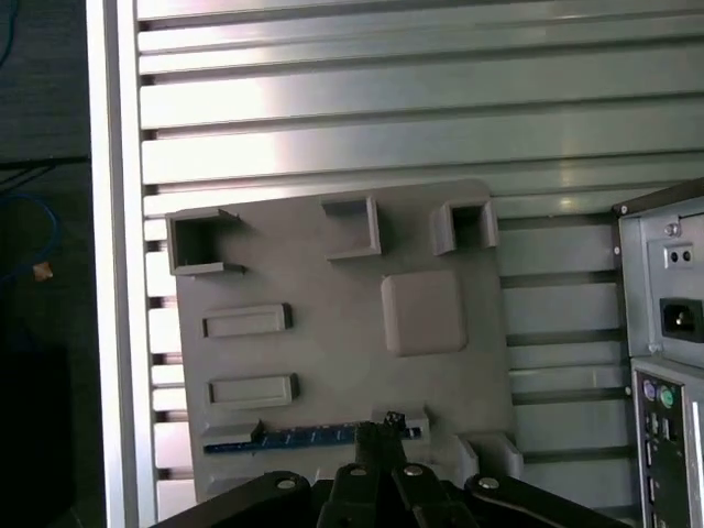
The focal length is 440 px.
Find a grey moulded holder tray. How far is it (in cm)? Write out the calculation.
Location: (194, 230)
Edges: (202, 208), (207, 273)
Apparent size = √((207 − 202)² + (273 − 208)²) = 65 px
Actual size ≈ 3.9 cm
Distance from the camera = focal length × actual size / apparent size = 440 × 3.9 / 65 = 26.4 cm
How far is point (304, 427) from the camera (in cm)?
28.8
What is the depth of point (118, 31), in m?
0.311
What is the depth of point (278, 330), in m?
0.282
